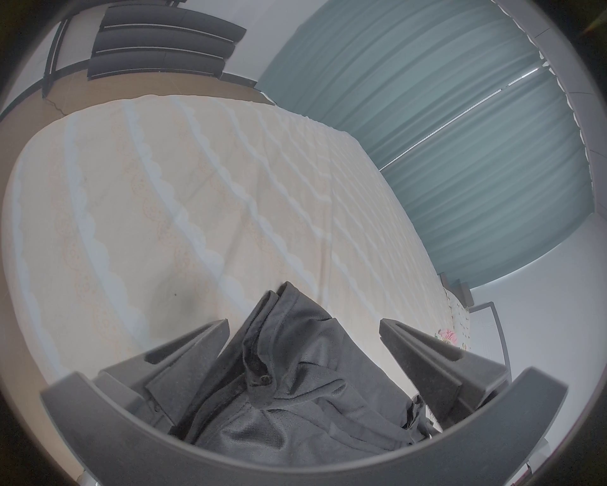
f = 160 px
Q: Let me know the depth of pixel (346, 161). Use millimeters. Format: JSON
A: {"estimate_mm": 554}
Q: How far is pixel (308, 234) from me, looking through this camera (millimeters)? Format: JSON
A: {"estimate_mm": 235}
Q: Pick the nearer of pixel (433, 185) and pixel (377, 270). Format: JSON
A: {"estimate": "pixel (377, 270)"}
Q: please estimate depth for pixel (357, 114)
Use millimeters. Format: JSON
A: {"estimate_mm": 1186}
Q: Measure the straight-line distance from pixel (334, 204) to pixel (377, 270). Use millimeters. Format: JSON
A: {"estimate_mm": 170}
Q: What's the z-distance of pixel (441, 208) from the camera (millimeters)? Format: JSON
A: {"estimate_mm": 1210}
Q: Measure pixel (357, 114) to pixel (346, 161), straight line. Use millimeters. Format: JSON
A: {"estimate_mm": 1110}
